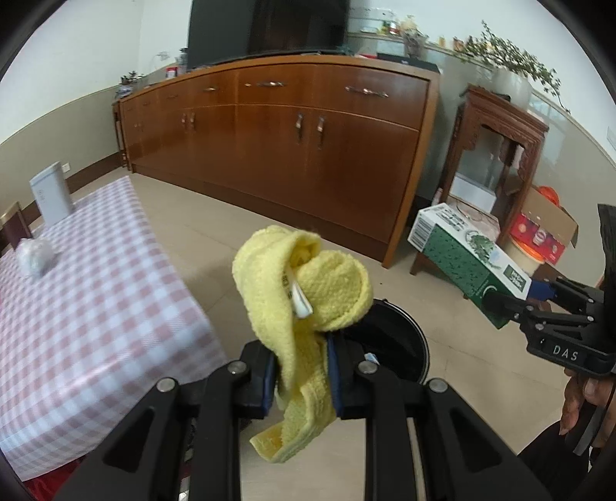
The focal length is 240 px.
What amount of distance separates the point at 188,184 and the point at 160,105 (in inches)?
23.75

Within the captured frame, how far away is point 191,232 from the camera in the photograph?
1043 millimetres

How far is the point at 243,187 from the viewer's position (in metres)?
1.110

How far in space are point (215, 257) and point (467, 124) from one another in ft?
3.414

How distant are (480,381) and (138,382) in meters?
0.885

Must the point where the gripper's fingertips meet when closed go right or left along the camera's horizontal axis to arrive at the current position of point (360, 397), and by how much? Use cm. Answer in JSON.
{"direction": "right", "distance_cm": 1.9}

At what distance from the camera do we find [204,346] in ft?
0.637

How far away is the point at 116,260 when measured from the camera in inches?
8.99

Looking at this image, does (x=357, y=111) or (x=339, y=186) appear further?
(x=339, y=186)

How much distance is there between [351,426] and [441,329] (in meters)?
0.470

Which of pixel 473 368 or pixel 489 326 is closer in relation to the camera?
pixel 473 368

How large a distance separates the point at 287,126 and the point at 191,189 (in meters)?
0.872

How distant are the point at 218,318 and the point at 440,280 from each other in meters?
0.897

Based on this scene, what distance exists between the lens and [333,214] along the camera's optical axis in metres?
0.937

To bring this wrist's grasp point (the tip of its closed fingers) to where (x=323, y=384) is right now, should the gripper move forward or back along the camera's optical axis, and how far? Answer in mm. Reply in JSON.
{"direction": "back", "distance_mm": 39}

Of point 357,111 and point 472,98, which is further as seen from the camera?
point 357,111

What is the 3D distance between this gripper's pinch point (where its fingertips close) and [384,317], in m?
0.424

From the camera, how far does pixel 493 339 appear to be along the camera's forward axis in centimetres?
66.2

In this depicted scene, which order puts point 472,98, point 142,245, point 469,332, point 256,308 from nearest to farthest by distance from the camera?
point 256,308 < point 142,245 < point 472,98 < point 469,332

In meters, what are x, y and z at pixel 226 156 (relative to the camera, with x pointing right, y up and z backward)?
(-0.371, 0.528, -1.042)

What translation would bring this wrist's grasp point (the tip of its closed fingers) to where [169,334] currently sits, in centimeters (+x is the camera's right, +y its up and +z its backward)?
(-11.2, -2.5, -4.1)

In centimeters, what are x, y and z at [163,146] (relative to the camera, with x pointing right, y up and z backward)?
(-94.3, 79.4, -126.0)

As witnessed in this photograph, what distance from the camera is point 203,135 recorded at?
103.3cm

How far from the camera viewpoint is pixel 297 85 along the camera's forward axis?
67.6 cm

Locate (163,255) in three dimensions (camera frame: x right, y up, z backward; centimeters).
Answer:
(-16.1, 0.9, -24.2)

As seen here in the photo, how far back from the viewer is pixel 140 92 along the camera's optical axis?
1.051 meters

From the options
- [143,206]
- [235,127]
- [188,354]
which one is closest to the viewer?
[188,354]
